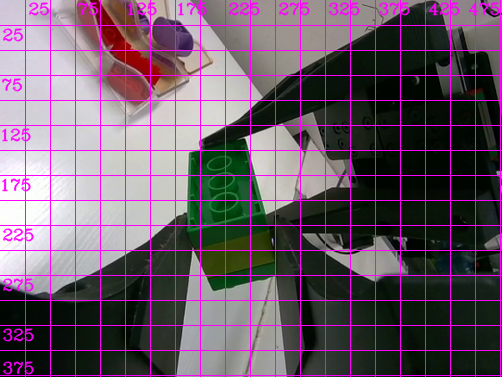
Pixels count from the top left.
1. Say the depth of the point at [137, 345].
roughly 68 millimeters
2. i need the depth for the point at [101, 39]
roughly 394 millimeters
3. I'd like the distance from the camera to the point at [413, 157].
roughly 164 millimeters
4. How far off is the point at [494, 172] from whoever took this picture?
roughly 137 millimeters
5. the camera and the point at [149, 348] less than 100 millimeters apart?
yep
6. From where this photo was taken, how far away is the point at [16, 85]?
roughly 342 millimeters
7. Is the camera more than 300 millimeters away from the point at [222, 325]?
yep
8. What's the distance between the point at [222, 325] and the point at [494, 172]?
roughly 383 millimeters
